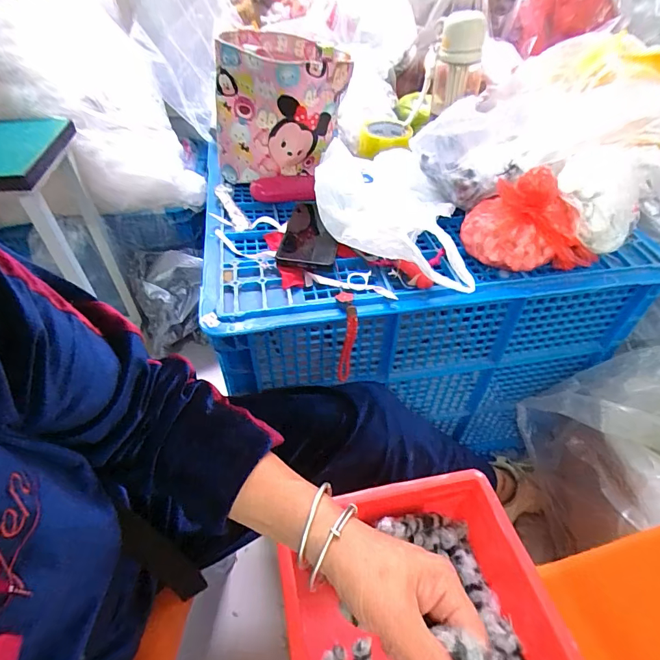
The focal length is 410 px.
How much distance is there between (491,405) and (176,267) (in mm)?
770

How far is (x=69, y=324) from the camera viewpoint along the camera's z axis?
0.963 feet

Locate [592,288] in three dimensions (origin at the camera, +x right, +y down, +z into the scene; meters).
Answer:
(0.350, -0.055, 0.548)

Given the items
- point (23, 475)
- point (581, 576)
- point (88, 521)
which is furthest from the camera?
point (581, 576)

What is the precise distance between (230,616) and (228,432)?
1.800 ft

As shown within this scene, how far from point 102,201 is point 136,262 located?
0.16 m

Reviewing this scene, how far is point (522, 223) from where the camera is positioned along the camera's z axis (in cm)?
52.7

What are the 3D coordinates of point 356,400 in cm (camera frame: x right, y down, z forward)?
(3.5, 9.4, 54.8)

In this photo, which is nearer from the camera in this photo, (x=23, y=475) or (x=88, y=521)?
(x=23, y=475)

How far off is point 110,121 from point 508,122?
0.76 metres

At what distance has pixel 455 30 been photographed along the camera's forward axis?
0.62 metres

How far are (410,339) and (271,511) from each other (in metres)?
0.32

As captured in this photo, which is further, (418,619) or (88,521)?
(88,521)

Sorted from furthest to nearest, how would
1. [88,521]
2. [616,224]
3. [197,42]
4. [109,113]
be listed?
[109,113], [197,42], [616,224], [88,521]

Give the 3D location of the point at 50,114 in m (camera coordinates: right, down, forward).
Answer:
(-0.519, -0.401, 0.765)

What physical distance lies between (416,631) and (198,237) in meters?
0.97

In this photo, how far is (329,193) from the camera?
57.9 centimetres

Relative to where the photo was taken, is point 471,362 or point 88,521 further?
point 471,362

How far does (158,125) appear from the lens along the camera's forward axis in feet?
3.13

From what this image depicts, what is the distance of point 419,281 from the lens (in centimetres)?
51.7

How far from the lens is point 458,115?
518 mm

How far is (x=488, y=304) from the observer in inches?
21.52

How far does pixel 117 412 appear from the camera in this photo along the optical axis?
339 millimetres
